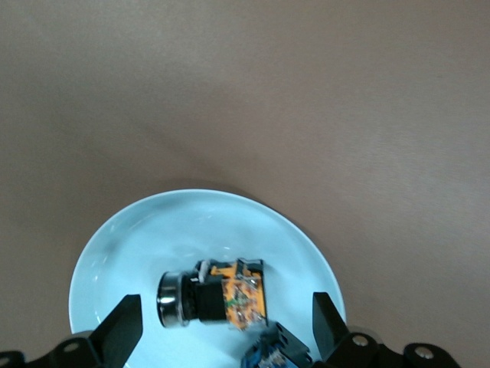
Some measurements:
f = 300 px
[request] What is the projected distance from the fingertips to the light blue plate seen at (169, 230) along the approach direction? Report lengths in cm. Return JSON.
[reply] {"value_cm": 4.1}
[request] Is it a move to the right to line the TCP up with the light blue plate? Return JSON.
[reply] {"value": false}
